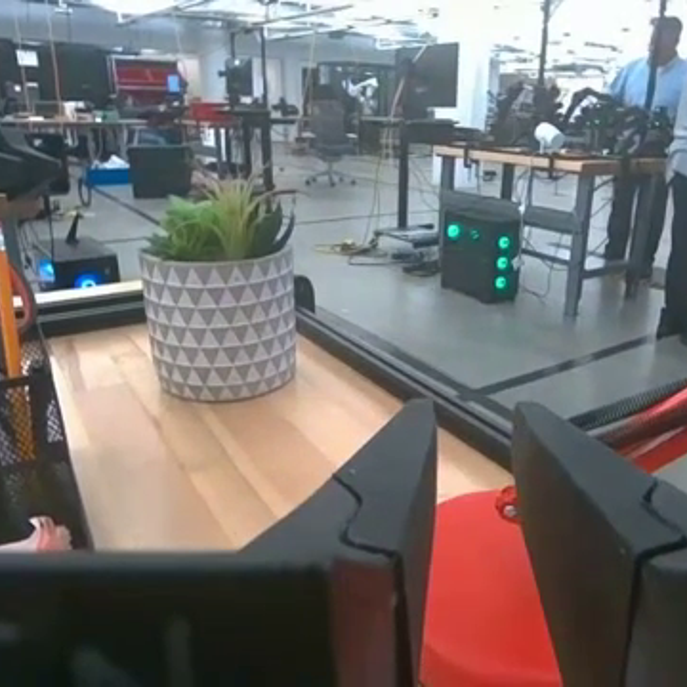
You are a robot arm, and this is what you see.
Question: How far should you strafe to line up with the orange pencil at (4, 287) in cm?
Answer: left 26.5

Question: Would the hand remain short of the orange pencil at (4, 287) following a 50 cm forward move along its axis? Answer yes or no.
Answer: No

